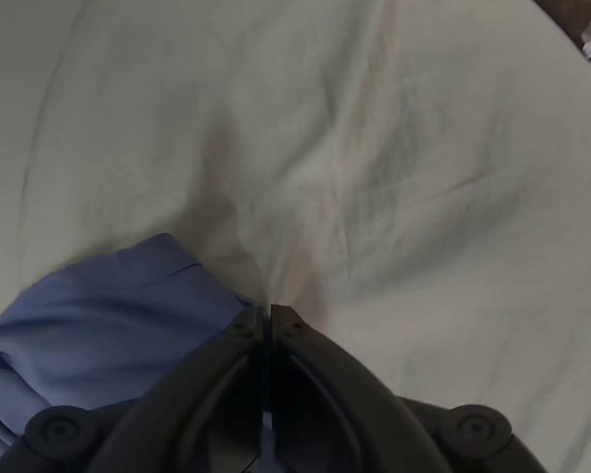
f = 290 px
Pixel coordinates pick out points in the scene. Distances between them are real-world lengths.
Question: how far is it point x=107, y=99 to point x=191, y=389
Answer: ~18.7 cm

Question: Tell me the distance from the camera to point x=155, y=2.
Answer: ~16.7 cm

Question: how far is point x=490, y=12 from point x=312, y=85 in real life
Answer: ~16.0 cm

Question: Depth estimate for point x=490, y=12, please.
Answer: ~14.2 cm

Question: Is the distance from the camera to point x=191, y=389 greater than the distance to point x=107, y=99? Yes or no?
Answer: no

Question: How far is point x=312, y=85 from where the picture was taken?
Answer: ~14.2 cm

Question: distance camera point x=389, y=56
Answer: ~14.1 cm

